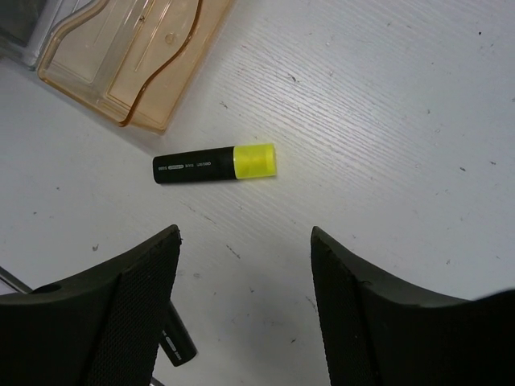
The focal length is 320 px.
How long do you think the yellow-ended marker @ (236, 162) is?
10.6 centimetres.
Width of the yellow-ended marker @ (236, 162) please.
2.6 centimetres.
